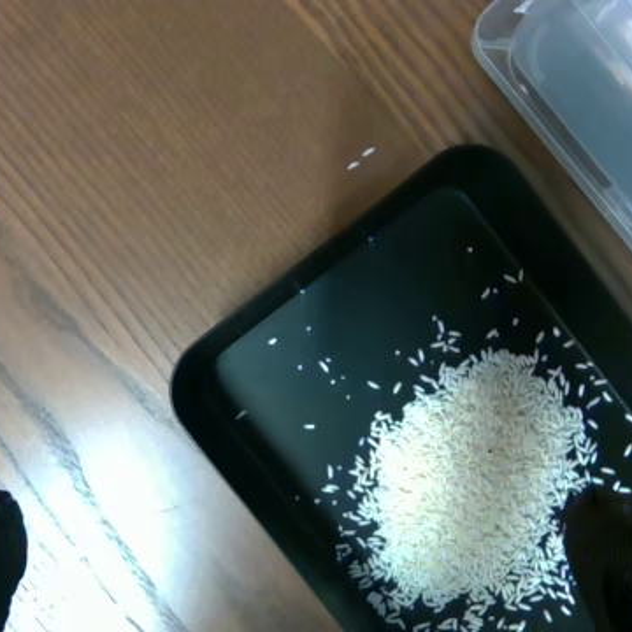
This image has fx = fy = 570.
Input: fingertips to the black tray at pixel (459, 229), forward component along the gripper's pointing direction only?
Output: Close to 8.2 inches.
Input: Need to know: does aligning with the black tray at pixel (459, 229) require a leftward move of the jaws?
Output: no
